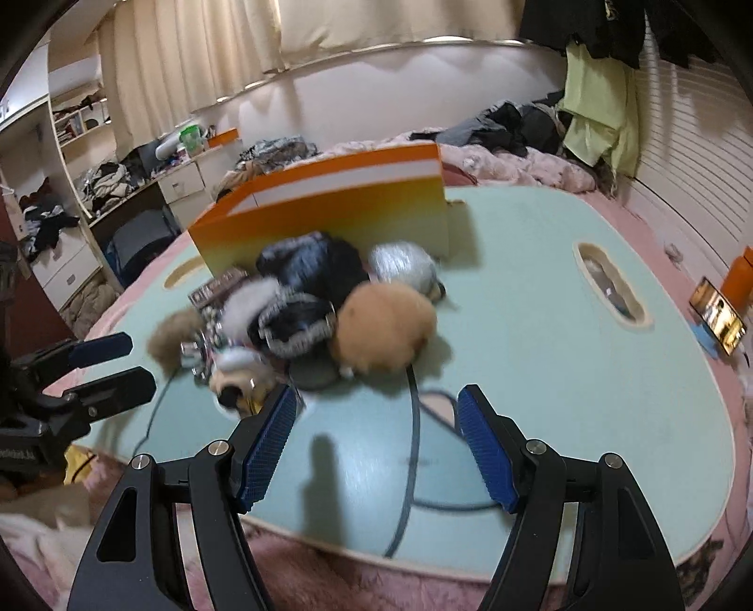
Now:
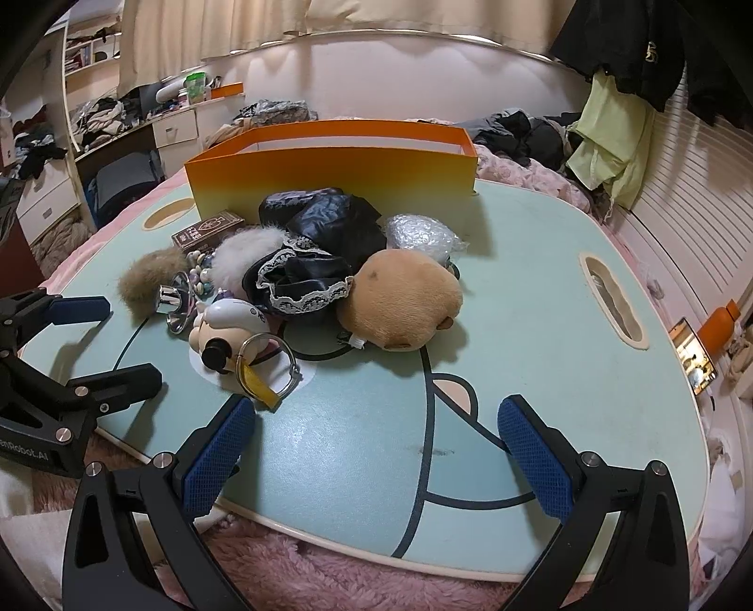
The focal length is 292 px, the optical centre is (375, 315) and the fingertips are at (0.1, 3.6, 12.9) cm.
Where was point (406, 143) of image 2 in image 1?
[382, 174]
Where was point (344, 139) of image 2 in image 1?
[327, 180]
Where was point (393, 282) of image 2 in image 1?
[368, 316]
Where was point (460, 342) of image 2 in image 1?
[445, 358]
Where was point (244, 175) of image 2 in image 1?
[242, 229]
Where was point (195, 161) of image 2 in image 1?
[195, 227]
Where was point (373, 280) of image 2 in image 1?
[352, 317]
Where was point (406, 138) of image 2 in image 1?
[385, 167]
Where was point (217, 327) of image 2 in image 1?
[229, 374]
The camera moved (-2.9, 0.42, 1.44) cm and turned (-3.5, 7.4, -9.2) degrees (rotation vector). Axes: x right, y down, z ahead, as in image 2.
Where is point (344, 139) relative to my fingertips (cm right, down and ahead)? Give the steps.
Same point in image 1: (327, 180)
Lens distortion: too large to triangulate
Depth by eye ≈ 26.8 cm
Right of the camera ≈ -3.3 cm
Down from the camera ≈ -18.8 cm
Offset = (right, down, depth) - fingertips = (-3.3, -18.8, 26.8) - (0.1, 3.6, 12.9) = (-3.4, -22.4, 13.9) cm
Between the fingers? no
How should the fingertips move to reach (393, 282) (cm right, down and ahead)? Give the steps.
Same point in image 1: (368, 316)
Lens distortion: small
Without the rotation = (368, 316) rotated by (3.5, -7.4, 9.2) degrees = (331, 294)
Disparity in x = 331 - 393 = -62 px
Pixels from centre = 331 - 375 = -44 px
Depth = (focal length * move right - pixels from centre * move ahead) / disparity = (292 * (-2.9) - (-44) * 1.44) / (-62) = (-846.8 - (-63.36)) / (-62) = -783.44 / (-62) = 12.6 cm
Right of the camera = (x - centre x) * depth / focal length = (393 - 375) * 12.6 / 292 = 0.8 cm
Down from the camera = (y - centre y) * depth / focal length = (282 - 315) * 12.6 / 292 = -1.4 cm
Offset = (right, down, depth) - fingertips = (0.8, -1.4, 12.6) - (0.1, 3.6, 12.9) = (0.7, -5.0, -0.3) cm
Between the fingers? no
